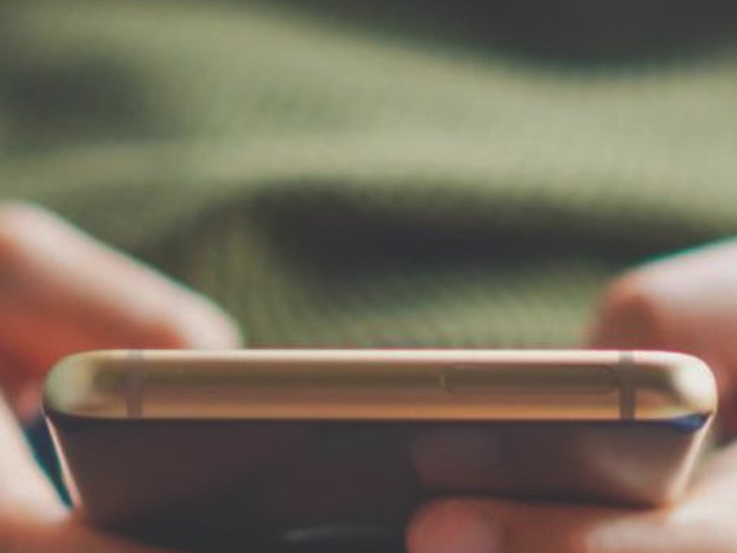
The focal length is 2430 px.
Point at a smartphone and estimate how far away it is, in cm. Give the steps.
Location: (364, 436)
Opposite edges: (56, 449), (708, 419)
Span in the image = sqrt((708 - 56)^2 + (449 - 419)^2) = 653 px
True span: about 6.6 cm
Depth = focal length * true span / span in the image = 2430 * 6.6 / 653 = 24.6 cm
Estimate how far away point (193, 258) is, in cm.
37.1
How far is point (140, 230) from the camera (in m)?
0.37
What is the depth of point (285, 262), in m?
0.38
